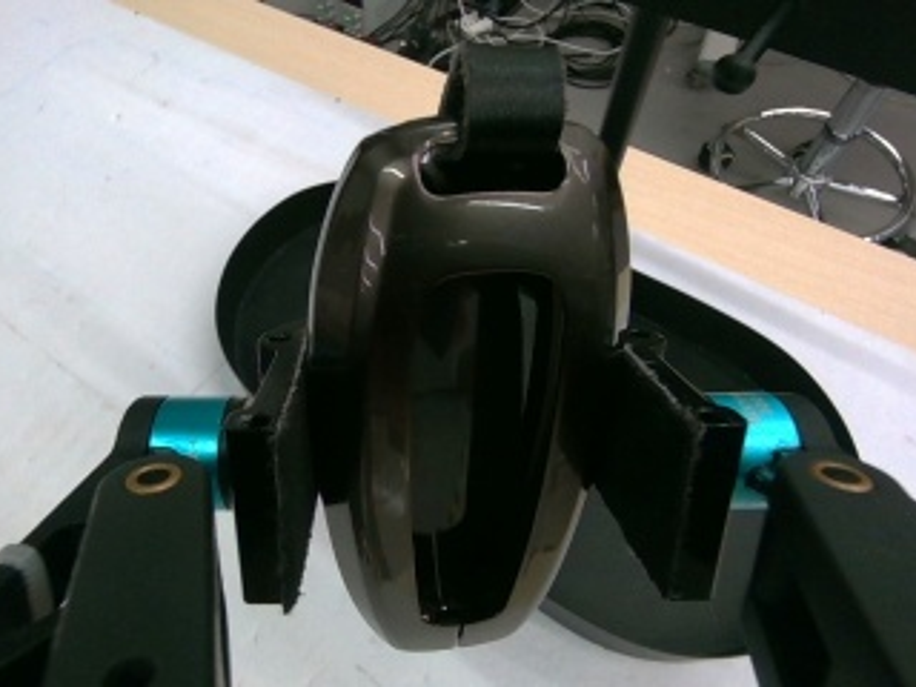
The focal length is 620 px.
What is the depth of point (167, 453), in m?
0.073
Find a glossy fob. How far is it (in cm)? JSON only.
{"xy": [470, 267], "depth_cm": 7.8}
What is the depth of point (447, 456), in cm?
9.1
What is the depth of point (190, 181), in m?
0.386
